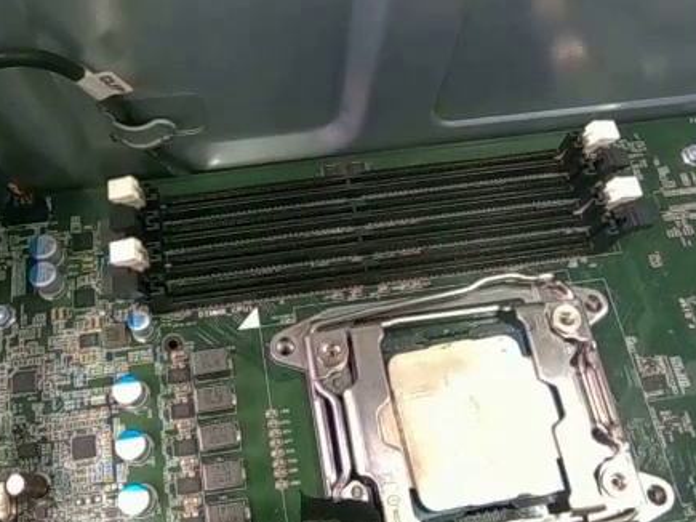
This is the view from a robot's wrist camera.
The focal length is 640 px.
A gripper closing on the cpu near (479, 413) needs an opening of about 0.046m.
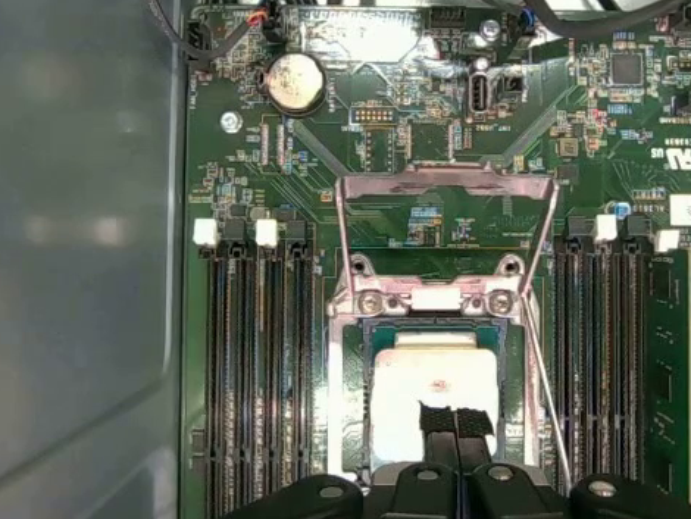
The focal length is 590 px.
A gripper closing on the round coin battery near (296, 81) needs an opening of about 0.021m.
